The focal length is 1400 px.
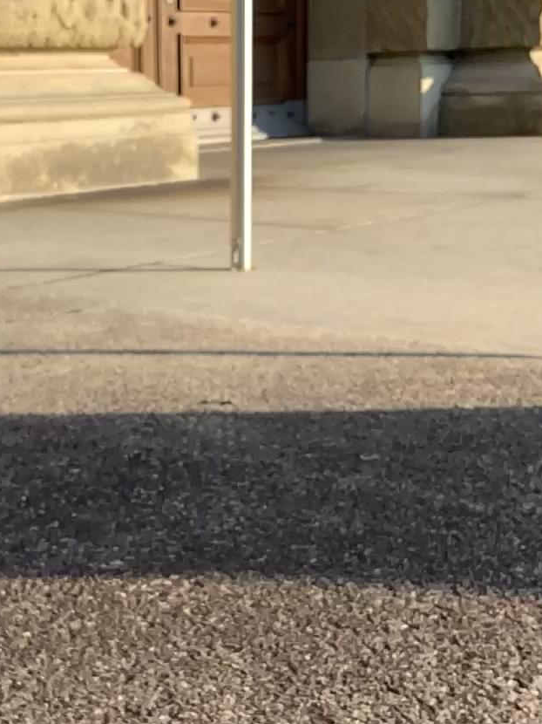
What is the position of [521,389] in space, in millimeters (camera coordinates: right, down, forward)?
(309, 35, 1764)

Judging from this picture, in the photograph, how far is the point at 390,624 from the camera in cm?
96

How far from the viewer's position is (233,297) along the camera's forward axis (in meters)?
2.48

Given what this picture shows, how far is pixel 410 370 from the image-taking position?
6.10 ft

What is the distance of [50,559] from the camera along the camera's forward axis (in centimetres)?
109

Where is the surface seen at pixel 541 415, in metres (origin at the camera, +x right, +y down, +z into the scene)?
(0.30, 0.06, 1.59)

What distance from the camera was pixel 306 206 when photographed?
3779 mm

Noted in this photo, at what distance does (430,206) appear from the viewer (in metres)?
3.77

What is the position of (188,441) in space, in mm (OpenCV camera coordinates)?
(-84, 82, 1430)

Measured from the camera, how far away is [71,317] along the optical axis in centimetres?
224

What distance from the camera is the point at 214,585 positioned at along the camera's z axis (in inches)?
40.8

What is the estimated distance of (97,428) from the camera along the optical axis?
1484mm
